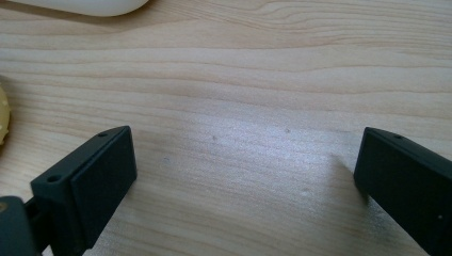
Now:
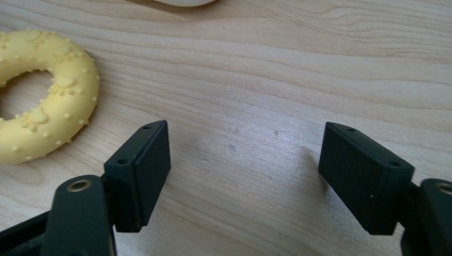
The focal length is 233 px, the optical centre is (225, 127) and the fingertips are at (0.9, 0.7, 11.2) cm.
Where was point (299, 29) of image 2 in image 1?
[233, 27]
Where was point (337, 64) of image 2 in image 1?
[275, 58]
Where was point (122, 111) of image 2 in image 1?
[40, 137]
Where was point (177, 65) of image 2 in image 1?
[104, 79]
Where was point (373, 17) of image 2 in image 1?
[307, 8]
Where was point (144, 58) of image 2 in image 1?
[67, 75]
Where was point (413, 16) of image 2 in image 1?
[344, 3]
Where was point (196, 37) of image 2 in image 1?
[125, 47]
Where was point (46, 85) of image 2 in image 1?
out of view
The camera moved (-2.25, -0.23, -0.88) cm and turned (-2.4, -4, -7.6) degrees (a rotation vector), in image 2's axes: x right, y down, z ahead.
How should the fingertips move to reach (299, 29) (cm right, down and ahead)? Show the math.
In image 1: (233, 27)
Lens distortion: small
Without the rotation = (233, 27) rotated by (2.4, 4, 7.6) degrees = (264, 18)
Parallax in x = 264 − 299 = -35 px
Pixels from centre = 264 − 225 = 39 px
Depth = (focal length × move right − pixels from centre × move ahead) / parallax = (233 × (-2.25) − 39 × (-0.88)) / (-35) = (-524.25 − (-34.32)) / (-35) = -489.93 / (-35) = 14.0 cm
Right of the camera = (x − centre x) × depth / focal length = (299 − 225) × 14.0 / 233 = 4.4 cm
Down from the camera = (y − centre y) × depth / focal length = (29 − 127) × 14.0 / 233 = -5.9 cm
From the fingertips = (right, down, depth) − fingertips = (4.4, -5.9, 14.0) − (0.9, 0.7, 11.2) = (3.5, -6.6, 2.8) cm
If I closed now, would that point be between the fingertips? no
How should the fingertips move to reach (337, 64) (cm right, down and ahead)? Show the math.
In image 1: (275, 58)
Lens distortion: small
Without the rotation = (275, 58) rotated by (2.4, 4, 7.6) degrees = (303, 54)
Parallax in x = 303 − 337 = -34 px
Pixels from centre = 303 − 225 = 78 px
Depth = (focal length × move right − pixels from centre × move ahead) / parallax = (233 × (-2.25) − 78 × (-0.88)) / (-34) = (-524.25 − (-68.64)) / (-34) = -455.61 / (-34) = 13.4 cm
Right of the camera = (x − centre x) × depth / focal length = (337 − 225) × 13.4 / 233 = 6.4 cm
Down from the camera = (y − centre y) × depth / focal length = (64 − 127) × 13.4 / 233 = -3.6 cm
From the fingertips = (right, down, depth) − fingertips = (6.4, -3.6, 13.4) − (0.9, 0.7, 11.2) = (5.5, -4.3, 2.2) cm
If I closed now, would that point be between the fingertips? no
